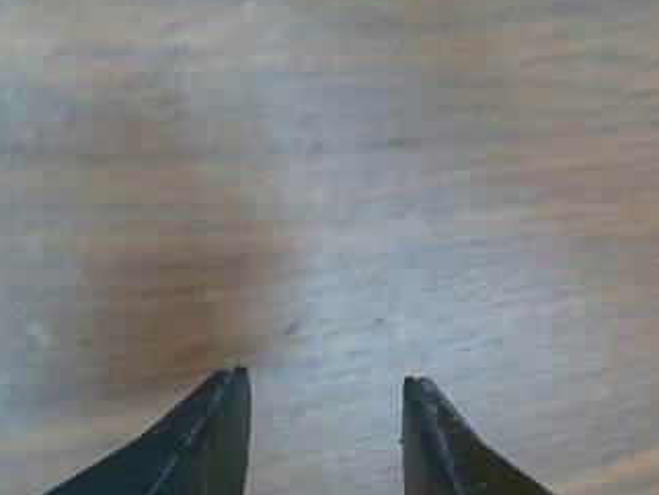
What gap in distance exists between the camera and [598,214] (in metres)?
0.22

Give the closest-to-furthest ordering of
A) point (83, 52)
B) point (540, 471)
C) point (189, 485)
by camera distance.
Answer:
1. point (189, 485)
2. point (83, 52)
3. point (540, 471)

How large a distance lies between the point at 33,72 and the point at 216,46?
0.04m

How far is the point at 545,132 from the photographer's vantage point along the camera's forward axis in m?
0.21

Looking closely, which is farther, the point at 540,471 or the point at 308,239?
the point at 540,471

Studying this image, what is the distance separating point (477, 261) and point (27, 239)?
0.369 ft

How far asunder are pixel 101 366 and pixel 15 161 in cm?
5.2

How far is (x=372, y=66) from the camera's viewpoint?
0.652 ft

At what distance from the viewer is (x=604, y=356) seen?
229 mm

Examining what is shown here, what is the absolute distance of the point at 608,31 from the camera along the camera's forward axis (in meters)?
0.21

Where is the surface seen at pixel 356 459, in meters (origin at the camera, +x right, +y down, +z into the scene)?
(0.007, 0.057, 0.215)

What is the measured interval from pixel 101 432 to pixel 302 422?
0.165 ft

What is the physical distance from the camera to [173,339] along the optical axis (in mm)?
199

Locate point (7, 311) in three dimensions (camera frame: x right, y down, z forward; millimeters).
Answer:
(-74, 15, 188)

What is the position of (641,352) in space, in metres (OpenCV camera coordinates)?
(0.092, 0.031, 0.232)

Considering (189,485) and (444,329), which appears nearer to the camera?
(189,485)

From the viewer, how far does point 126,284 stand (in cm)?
19.4

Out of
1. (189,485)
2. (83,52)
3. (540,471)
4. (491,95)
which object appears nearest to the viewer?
(189,485)

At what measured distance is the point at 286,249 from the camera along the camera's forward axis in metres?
0.20

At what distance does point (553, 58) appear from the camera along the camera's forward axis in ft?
0.69

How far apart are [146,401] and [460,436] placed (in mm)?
111

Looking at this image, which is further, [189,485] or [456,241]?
[456,241]

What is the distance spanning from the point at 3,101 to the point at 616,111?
15.6cm
